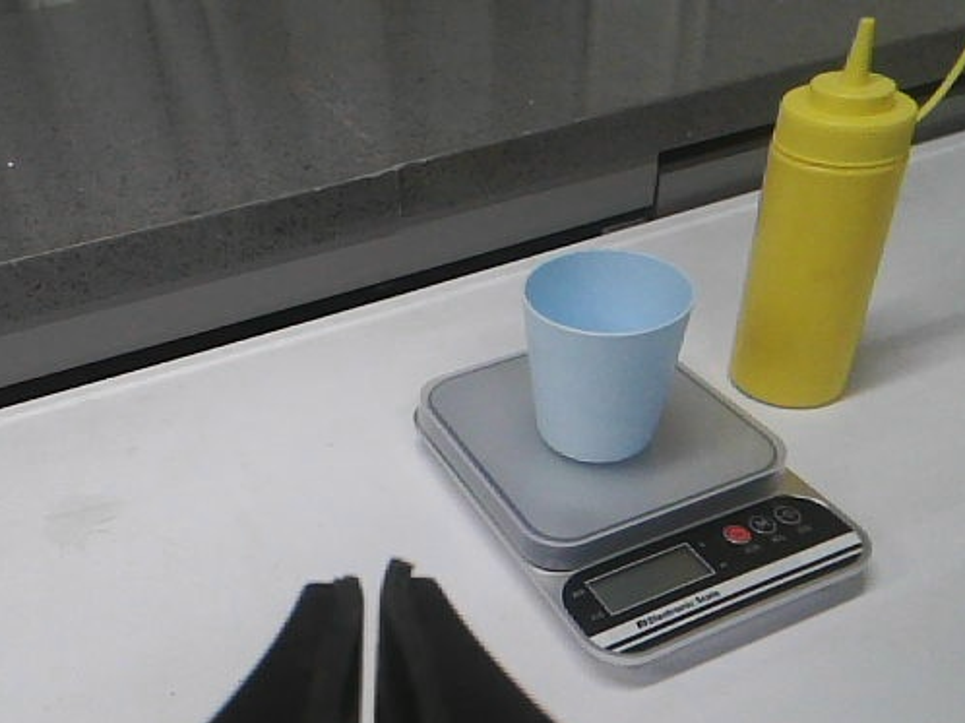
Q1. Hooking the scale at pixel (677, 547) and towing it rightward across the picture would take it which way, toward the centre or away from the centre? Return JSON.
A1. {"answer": "away from the centre"}

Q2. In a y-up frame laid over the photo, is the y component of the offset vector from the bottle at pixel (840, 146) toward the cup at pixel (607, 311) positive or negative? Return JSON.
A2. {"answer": "negative"}

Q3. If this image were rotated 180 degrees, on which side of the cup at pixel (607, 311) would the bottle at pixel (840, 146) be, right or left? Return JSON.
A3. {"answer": "left"}

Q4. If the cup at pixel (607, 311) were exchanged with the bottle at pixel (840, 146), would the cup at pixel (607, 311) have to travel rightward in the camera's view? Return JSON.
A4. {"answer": "yes"}

